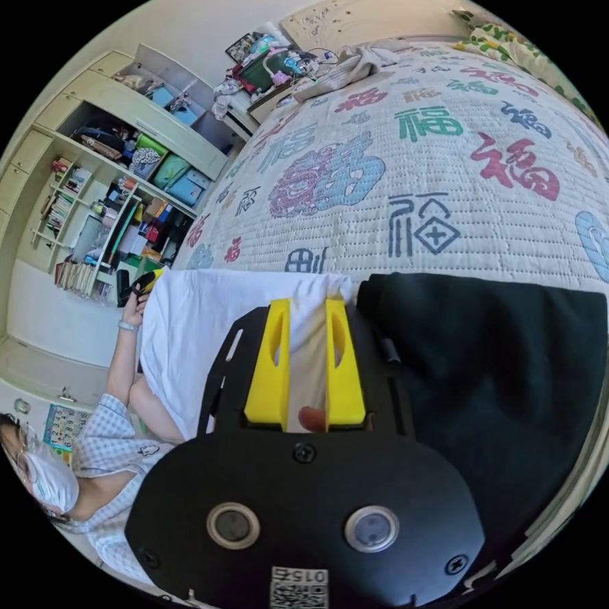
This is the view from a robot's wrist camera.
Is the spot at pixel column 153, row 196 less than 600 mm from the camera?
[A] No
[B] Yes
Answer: A
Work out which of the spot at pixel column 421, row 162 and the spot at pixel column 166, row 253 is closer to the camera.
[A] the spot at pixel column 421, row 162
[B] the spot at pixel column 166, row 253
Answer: A
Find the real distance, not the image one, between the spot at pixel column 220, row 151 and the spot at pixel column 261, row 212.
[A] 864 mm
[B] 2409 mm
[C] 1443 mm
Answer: B
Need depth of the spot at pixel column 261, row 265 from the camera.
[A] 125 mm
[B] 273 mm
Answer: B
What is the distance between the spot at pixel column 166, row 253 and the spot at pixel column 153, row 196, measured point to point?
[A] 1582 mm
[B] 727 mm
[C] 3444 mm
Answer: B
